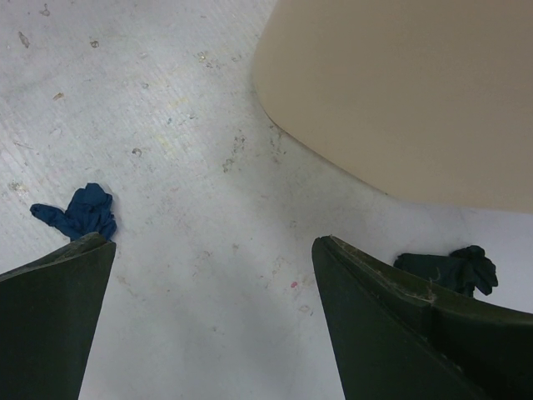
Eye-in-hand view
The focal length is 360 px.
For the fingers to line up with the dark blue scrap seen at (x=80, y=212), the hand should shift 0.086 meters to the left.
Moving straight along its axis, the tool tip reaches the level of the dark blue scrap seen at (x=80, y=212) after 0.061 meters.
